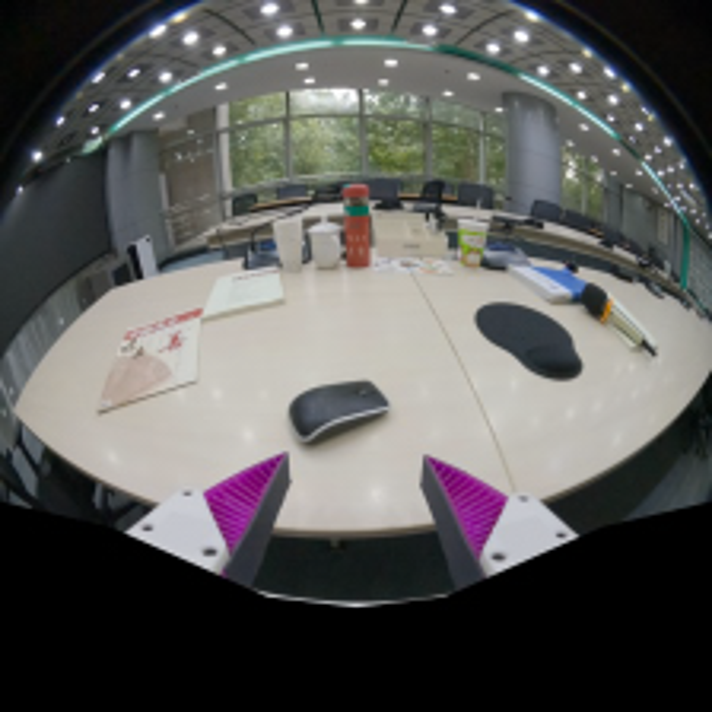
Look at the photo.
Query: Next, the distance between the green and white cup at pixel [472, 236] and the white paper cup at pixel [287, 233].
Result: 47.7 centimeters
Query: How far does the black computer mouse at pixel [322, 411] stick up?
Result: 2.7 centimeters
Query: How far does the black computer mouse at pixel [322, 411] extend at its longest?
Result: 9.8 centimeters
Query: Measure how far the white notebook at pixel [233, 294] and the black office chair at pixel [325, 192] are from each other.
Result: 257.3 centimeters
